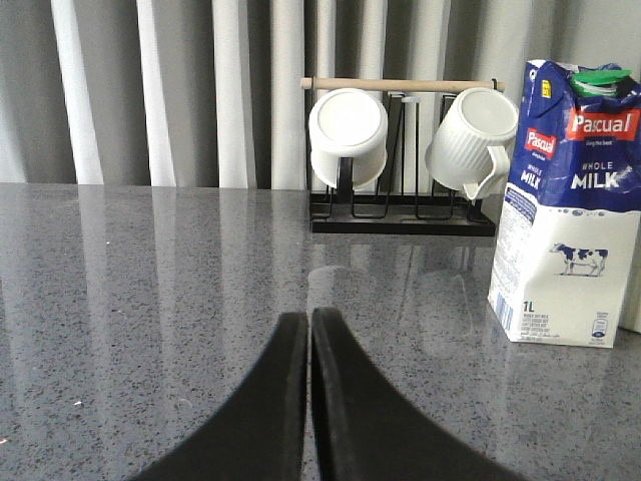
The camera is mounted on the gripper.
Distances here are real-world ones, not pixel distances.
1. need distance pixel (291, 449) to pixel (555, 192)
About 30.9 centimetres
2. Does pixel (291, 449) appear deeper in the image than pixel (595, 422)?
No
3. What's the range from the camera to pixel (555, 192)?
About 32.7 centimetres
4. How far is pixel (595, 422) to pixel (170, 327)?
About 29.7 centimetres
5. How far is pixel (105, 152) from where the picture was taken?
About 76.7 centimetres
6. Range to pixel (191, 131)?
About 76.9 centimetres
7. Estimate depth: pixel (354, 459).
About 6.2 centimetres
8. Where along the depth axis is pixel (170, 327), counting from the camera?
About 38.6 centimetres
